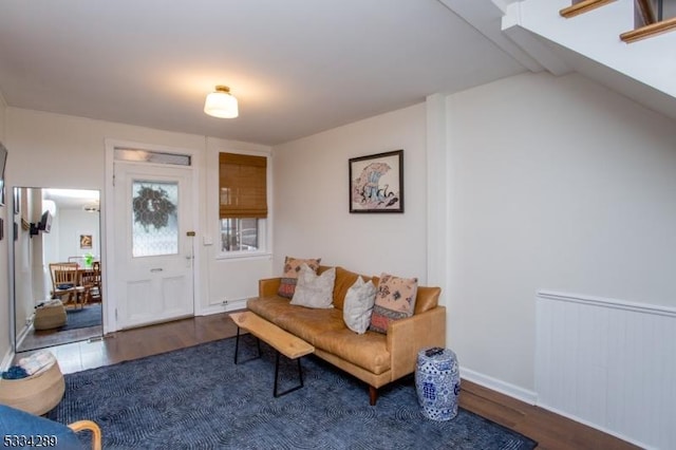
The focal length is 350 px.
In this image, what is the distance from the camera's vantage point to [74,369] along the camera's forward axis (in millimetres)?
3195

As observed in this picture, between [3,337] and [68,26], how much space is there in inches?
114

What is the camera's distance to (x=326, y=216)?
14.6ft

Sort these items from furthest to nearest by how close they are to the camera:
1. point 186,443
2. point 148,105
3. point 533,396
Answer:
point 148,105
point 533,396
point 186,443

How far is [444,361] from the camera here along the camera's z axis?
2.41m

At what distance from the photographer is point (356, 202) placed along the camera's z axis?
156 inches

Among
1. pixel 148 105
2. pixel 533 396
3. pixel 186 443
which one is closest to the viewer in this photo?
pixel 186 443

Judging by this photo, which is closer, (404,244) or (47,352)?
(47,352)

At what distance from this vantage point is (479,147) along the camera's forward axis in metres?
2.93

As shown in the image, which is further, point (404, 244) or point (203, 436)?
point (404, 244)

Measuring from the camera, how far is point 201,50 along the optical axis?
7.58ft

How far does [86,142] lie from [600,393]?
206 inches

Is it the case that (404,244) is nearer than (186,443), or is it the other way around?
(186,443)

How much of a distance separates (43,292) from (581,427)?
4.96 metres

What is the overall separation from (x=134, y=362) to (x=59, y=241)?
167 cm

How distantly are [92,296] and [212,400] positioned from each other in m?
2.43

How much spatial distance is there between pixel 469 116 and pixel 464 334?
1855 millimetres

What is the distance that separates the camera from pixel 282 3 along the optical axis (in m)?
1.81

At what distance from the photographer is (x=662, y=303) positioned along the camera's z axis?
2.08 m

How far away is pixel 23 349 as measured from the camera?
3.62 metres

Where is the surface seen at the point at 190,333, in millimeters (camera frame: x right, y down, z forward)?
(-1731, 1272, 4152)

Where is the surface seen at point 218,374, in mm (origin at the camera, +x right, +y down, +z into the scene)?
(-1045, 1303, 3082)

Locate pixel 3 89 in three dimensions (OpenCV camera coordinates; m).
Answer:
(-2.88, -1.17, 3.05)
